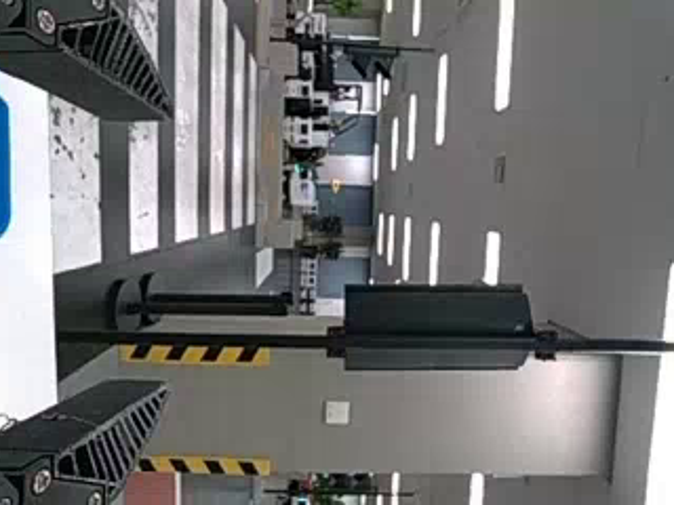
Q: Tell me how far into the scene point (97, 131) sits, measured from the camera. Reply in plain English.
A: That's 2.1 metres.
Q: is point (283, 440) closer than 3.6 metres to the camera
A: Yes
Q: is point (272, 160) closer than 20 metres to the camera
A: Yes
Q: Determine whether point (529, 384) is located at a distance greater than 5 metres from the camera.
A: No
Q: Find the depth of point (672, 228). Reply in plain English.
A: That's 2.1 metres.
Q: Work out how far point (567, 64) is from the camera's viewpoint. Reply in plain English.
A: Around 3.2 metres.
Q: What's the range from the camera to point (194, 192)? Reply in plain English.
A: Point (194, 192) sits about 3.7 metres away.
